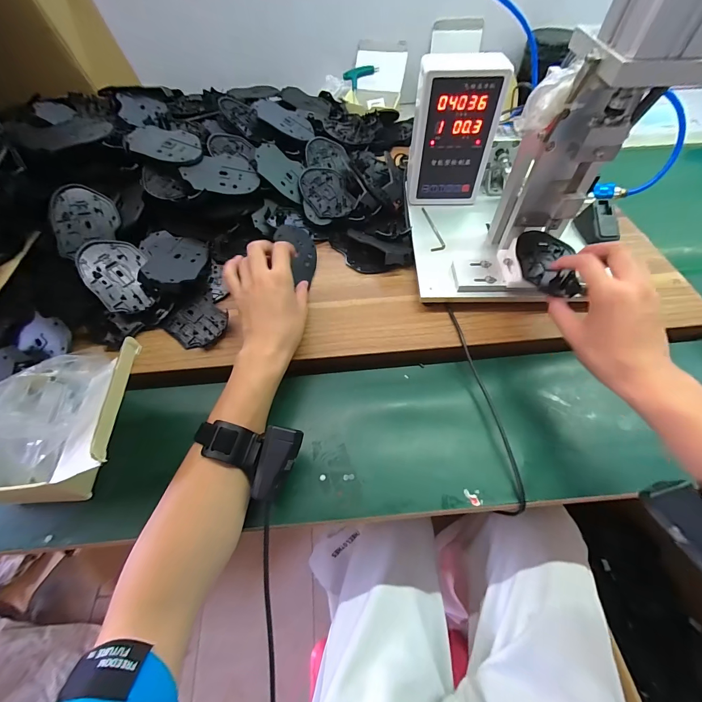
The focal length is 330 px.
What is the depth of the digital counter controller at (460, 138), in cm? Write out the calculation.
Edge pixels: (469, 53), (450, 205)
Physical size ≈ 22.3 cm
Size in the image = √((469 - 450)² + (205 - 53)²) = 153 px
Depth = focal length × physical size / size in the image = 330 × 22.3 / 153 = 48.1 cm
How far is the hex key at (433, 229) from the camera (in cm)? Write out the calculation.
Edge pixels: (424, 207), (434, 252)
Physical size ≈ 7.1 cm
Size in the image = √((434 - 424)² + (252 - 207)²) = 46 px
Depth = focal length × physical size / size in the image = 330 × 7.1 / 46 = 50.9 cm
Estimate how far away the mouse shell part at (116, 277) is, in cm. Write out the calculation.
Edge pixels: (75, 261), (146, 261)
Physical size ≈ 9.4 cm
Size in the image = 146 - 75 = 71 px
Depth = focal length × physical size / size in the image = 330 × 9.4 / 71 = 43.7 cm
